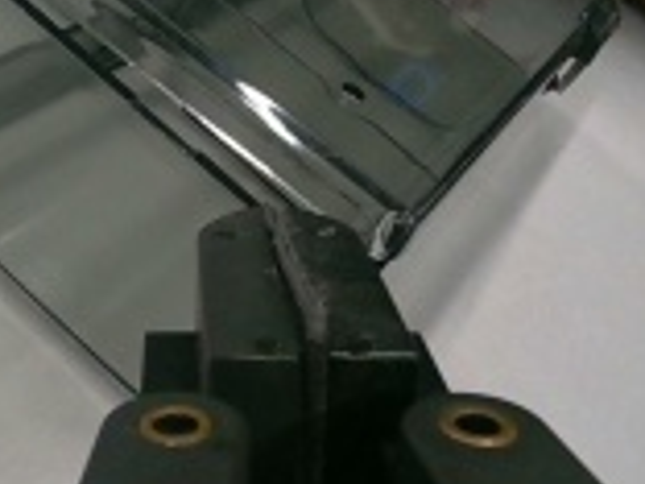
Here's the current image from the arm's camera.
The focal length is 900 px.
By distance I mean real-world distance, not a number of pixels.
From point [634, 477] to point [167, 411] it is 5.4 in.
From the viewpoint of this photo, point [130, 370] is 5.1 in away.
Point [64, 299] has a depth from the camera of 5.1 in.
